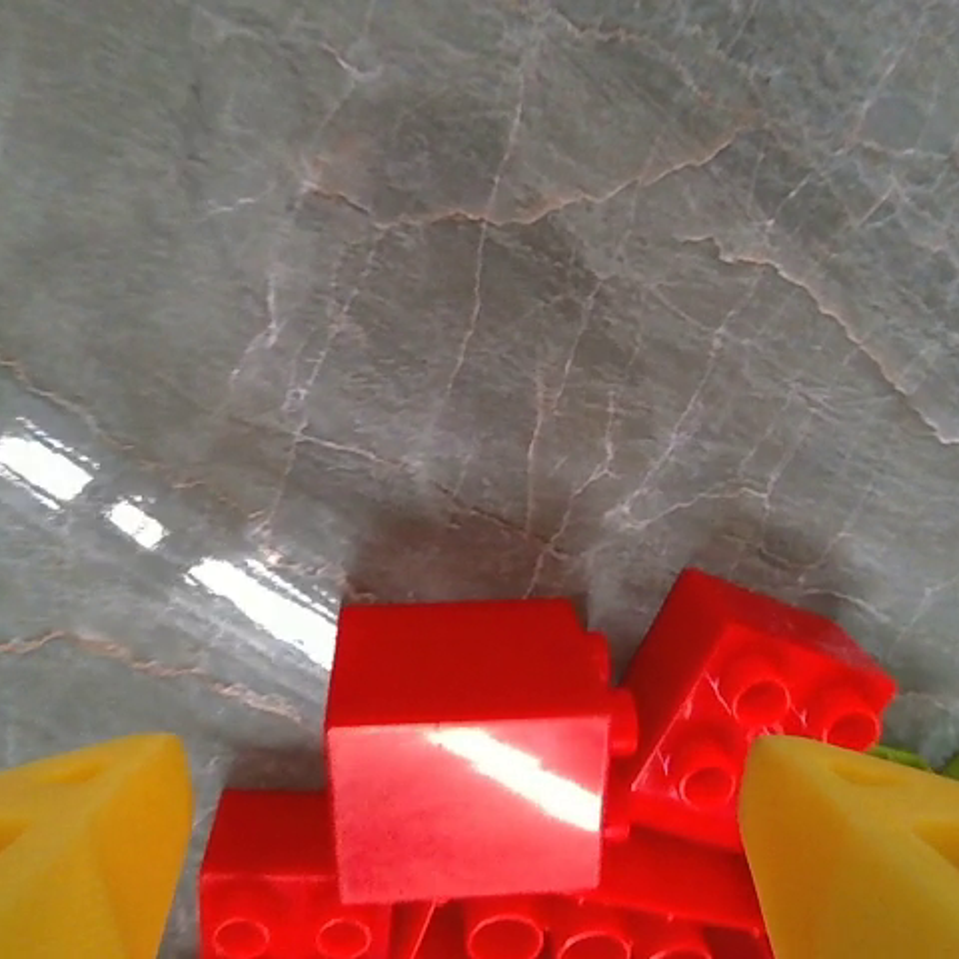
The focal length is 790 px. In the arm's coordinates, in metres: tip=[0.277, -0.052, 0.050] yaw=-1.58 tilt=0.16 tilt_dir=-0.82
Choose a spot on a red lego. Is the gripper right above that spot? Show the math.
Red lego: at (468, 750)
Going straight down, the gripper lands at: (455, 721)
Error right in the picture ≈ 0.001 m
Error up in the picture ≈ -0.004 m
Picture right, in the arm's axes = (cos(yaw), sin(yaw)) = (cos(-1.58), sin(-1.58)) = (-0.009, -1.000)
Picture up, in the arm's axes = (-sin(yaw), cos(yaw)) = (1.000, -0.009)
Move = error right × picture right + error up × picture up = 0.001 × (-0.009, -1.000) + (-0.004) × (1.000, -0.009) = (-0.004, -0.001) m
New position = tip + move = (0.277, -0.052) + (-0.004, -0.001) = (0.273, -0.053) m
Distance to move = √((-0.004)² + (-0.001)²) = 0.004 m
Lined up (within 0.02 m)? 0.004 < 0.02, so yes
